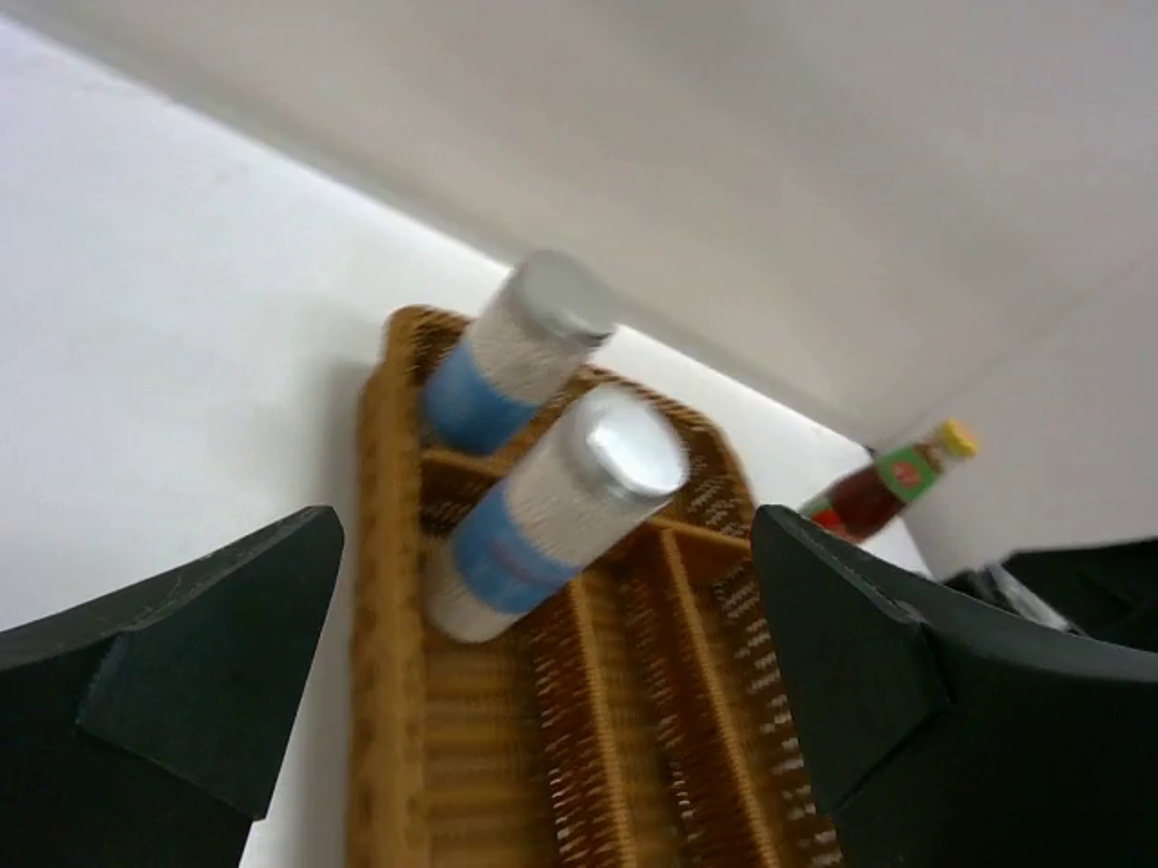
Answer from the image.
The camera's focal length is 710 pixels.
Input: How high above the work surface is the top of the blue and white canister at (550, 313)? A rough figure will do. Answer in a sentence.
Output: It reaches 16 centimetres.
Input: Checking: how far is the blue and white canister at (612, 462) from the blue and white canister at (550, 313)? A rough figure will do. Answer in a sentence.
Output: It comes to 9 centimetres.
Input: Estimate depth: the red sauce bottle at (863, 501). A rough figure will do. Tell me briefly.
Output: Maybe 55 centimetres.
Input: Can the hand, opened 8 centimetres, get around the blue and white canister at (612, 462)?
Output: yes
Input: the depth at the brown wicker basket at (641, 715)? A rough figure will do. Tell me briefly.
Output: 41 centimetres or so.
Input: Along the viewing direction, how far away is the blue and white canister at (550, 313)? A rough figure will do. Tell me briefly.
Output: Estimated at 33 centimetres.
